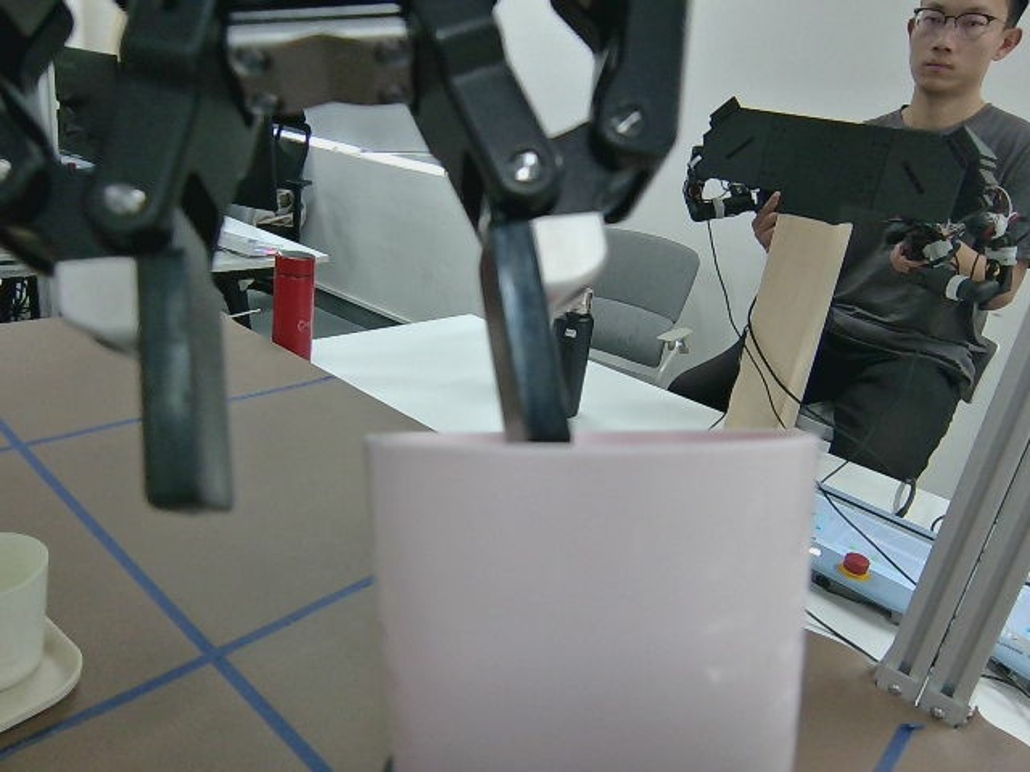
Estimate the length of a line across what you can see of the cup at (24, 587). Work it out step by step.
Actual size ≈ 9.5 cm
Edge pixels: (24, 534), (24, 679)
Apparent size = 679 - 534 = 145 px
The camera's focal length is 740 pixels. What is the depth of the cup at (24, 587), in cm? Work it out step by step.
Distance = focal length × actual size / apparent size = 740 × 9.5 / 145 = 48.5 cm
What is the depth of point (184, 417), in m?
0.124
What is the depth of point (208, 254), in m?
0.140
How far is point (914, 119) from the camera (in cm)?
146.4
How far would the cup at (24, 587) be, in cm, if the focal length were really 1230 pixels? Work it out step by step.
Distance = focal length × actual size / apparent size = 1230 × 9.5 / 145 = 80.6 cm
